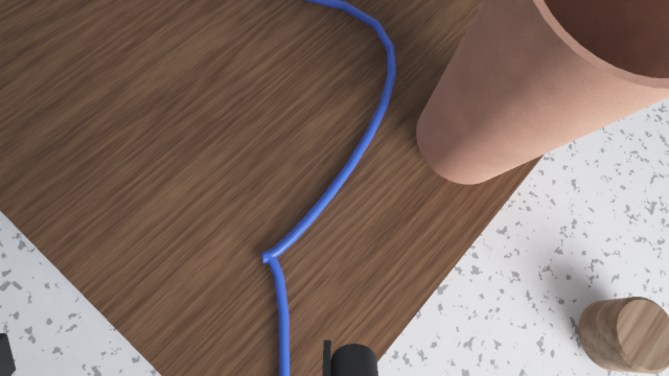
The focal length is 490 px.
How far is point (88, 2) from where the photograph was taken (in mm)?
226

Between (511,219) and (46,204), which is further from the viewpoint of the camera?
(511,219)

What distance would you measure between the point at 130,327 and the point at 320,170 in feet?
0.33

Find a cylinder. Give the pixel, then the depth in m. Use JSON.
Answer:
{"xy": [626, 335], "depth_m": 0.199}

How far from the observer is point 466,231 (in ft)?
0.74

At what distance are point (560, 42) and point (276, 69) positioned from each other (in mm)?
140

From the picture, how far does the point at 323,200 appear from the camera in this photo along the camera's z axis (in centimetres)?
21.3

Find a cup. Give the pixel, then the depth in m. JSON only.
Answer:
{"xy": [541, 80], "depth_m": 0.139}

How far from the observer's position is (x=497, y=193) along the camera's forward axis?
9.23 inches

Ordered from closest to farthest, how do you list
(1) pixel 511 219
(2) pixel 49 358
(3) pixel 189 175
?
1. (2) pixel 49 358
2. (3) pixel 189 175
3. (1) pixel 511 219

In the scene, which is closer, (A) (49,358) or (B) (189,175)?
(A) (49,358)

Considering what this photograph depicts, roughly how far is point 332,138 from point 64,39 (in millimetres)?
129

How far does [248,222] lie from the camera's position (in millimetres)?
208

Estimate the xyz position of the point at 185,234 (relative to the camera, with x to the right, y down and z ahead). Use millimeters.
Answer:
(-62, 19, 202)

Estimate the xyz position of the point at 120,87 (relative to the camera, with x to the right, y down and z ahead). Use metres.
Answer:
(-0.095, -0.045, 0.216)

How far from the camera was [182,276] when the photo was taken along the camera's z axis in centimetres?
19.7

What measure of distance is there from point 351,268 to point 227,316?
0.06 metres

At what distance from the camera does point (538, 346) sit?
0.709 feet

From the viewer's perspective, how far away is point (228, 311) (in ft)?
0.64
